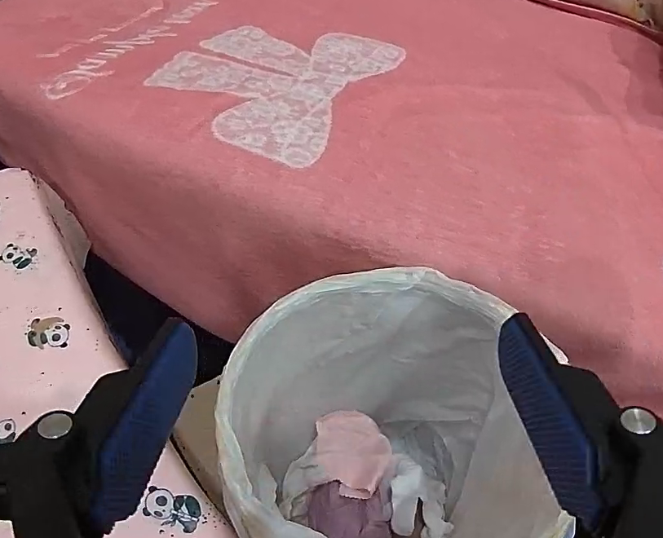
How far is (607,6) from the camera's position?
2.277 feet

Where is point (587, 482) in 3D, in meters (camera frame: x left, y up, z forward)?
(-0.043, -0.038, 0.073)

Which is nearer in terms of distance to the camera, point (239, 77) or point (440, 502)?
point (440, 502)

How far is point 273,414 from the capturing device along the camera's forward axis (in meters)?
0.41

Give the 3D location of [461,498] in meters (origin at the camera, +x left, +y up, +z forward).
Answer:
(-0.117, -0.218, 0.425)

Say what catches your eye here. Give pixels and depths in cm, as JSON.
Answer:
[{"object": "pink blanket", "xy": [420, 146], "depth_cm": 44.0}, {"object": "plastic bag", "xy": [257, 374], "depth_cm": 34.3}, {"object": "purple wad", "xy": [351, 525], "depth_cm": 39.7}]

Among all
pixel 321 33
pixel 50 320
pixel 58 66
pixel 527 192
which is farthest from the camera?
pixel 321 33

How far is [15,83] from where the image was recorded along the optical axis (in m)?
0.46

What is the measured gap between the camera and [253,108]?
0.45 metres

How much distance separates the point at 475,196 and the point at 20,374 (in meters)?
0.38

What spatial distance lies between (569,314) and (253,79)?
0.37m

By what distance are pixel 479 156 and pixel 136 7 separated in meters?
0.50

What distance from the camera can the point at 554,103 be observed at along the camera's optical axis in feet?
1.66

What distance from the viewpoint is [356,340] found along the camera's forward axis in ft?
1.36

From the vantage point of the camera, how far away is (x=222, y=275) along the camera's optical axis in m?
0.47

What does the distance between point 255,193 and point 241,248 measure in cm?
5.8

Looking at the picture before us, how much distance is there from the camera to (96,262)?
0.59 metres

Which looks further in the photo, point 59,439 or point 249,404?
point 249,404
